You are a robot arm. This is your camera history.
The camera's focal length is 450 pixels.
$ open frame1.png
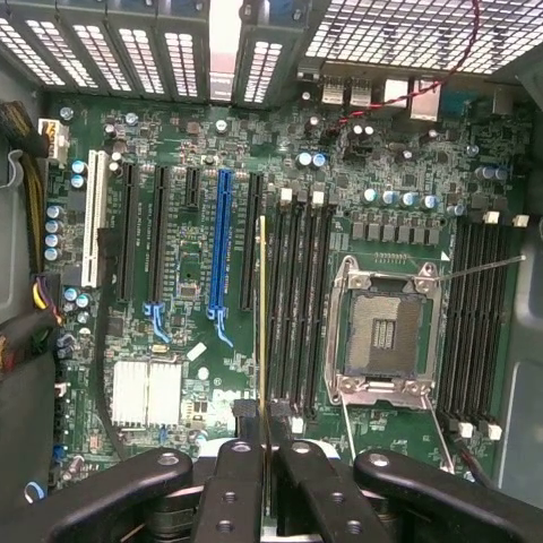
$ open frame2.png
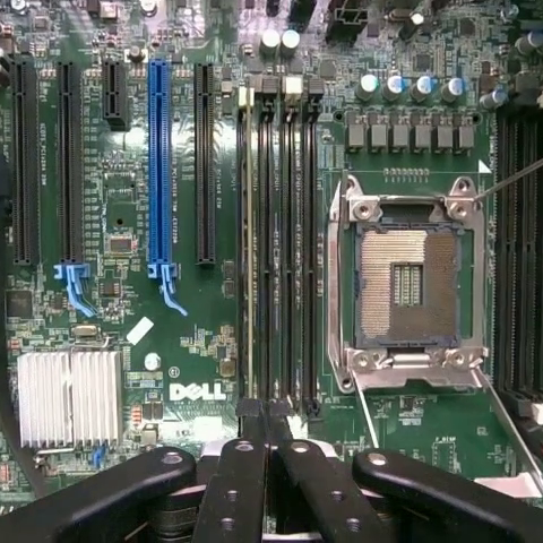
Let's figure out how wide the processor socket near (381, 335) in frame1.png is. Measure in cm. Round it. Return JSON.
{"answer_cm": 8}
